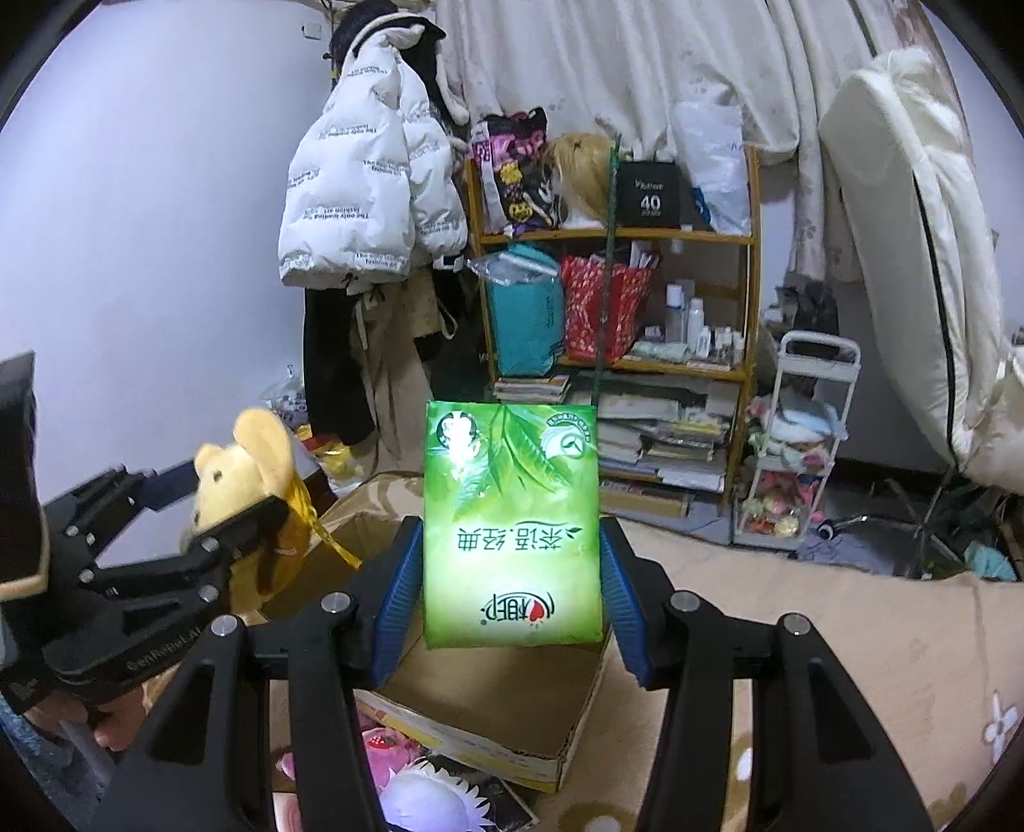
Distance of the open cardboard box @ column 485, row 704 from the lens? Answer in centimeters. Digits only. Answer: 26.8
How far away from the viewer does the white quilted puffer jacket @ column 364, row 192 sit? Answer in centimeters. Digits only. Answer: 65.6
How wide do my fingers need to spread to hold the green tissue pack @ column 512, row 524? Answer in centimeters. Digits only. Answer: 4.8
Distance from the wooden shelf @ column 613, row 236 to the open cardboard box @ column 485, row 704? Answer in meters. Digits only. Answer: 0.870
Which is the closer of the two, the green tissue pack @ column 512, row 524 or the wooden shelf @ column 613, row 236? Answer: green tissue pack
